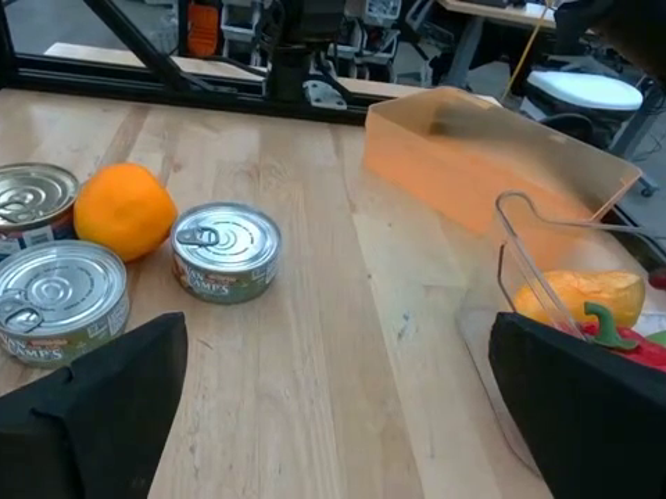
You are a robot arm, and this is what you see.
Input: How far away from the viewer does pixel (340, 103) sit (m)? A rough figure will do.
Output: 0.62
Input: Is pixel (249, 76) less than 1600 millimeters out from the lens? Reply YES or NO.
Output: YES.
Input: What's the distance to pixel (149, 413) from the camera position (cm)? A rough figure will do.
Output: 8
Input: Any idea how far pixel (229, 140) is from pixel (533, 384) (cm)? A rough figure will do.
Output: 49
